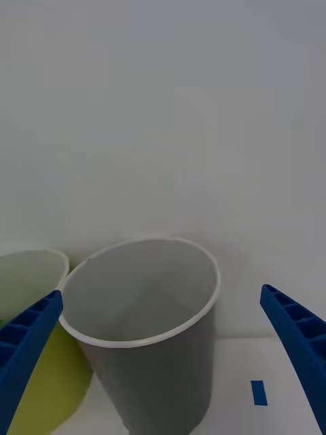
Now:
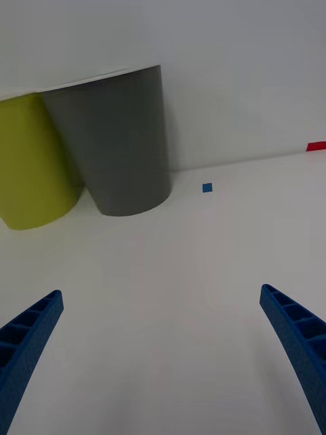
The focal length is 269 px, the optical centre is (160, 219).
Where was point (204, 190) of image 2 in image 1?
[255, 400]
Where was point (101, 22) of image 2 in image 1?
[140, 191]
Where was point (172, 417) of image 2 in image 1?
out of view
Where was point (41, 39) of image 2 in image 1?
[65, 201]
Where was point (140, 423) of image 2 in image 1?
out of view
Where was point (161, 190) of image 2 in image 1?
[204, 405]
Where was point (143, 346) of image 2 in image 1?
out of view
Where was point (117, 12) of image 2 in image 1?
[160, 184]
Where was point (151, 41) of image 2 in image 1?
[199, 214]
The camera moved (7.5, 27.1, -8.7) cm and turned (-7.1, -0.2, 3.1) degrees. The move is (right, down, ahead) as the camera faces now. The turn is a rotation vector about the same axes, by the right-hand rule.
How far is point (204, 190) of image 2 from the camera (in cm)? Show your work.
In image 1: (255, 400)
Lens distortion: small
Without the rotation = (255, 400) rotated by (7.1, 0.2, -3.1) degrees = (258, 350)
Parallax in y = 350 - 190 = 160 px
Pixels from centre = 350 - 219 = 131 px
Depth = (focal length * move down - pixels from centre * move ahead) / parallax = (269 * 27.1 - 131 * (-8.7)) / 160 = (7289.9 - (-1139.7)) / 160 = 8429.6 / 160 = 52.7 cm
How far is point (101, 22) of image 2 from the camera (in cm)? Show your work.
In image 1: (140, 191)
Lens distortion: too large to triangulate
Depth by eye ~ 48.1 cm
